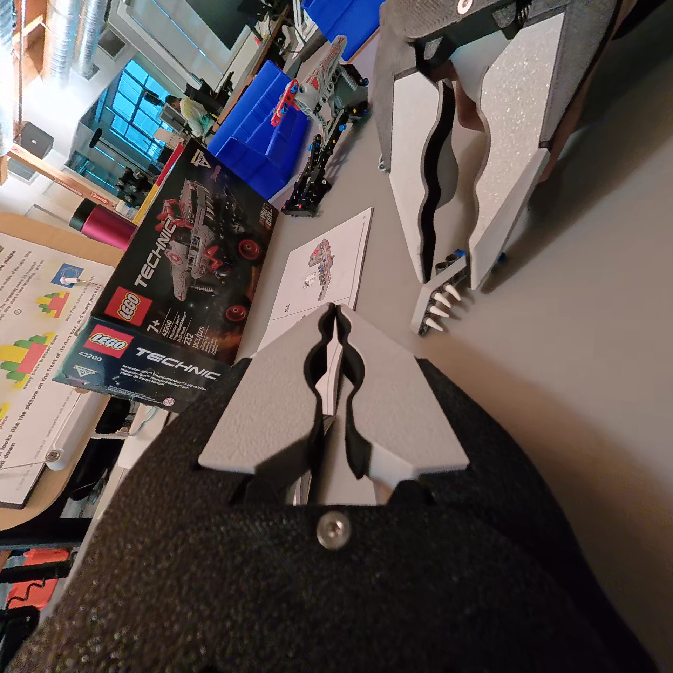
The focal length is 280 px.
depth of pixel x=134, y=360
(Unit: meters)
Somewhere near 0.287 m.

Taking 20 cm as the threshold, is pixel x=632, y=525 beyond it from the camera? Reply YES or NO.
NO

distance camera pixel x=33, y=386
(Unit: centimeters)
Around 32.0 cm.

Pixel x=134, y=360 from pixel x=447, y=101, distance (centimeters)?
The distance is about 32.9 cm.

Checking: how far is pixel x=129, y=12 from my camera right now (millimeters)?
It's about 4705 mm away.

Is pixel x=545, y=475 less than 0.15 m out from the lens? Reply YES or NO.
YES

